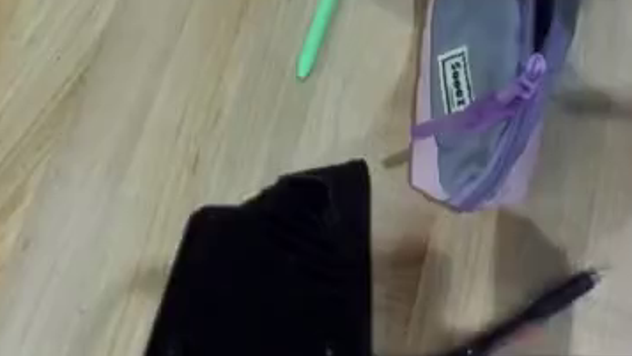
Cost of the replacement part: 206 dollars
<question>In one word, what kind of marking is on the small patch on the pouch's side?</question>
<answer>Lettering</answer>
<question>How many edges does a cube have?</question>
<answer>12 edges</answer>
<question>Depth to the lavender fabric zipper pouch at (x=493, y=18), please. Measure in centimeters.</question>
<answer>31.3</answer>
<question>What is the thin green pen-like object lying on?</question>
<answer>It is lying on a light wooden surface.</answer>
<question>How far is the lavender fabric zipper pouch at (x=493, y=18) to pixel (x=36, y=46), in centimeters?</question>
<answer>27.5</answer>
<question>does pixel (x=328, y=20) sit further than 20 cm away from the lens</question>
<answer>yes</answer>
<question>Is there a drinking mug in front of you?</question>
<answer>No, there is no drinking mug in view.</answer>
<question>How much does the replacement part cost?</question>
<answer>206 dollars</answer>
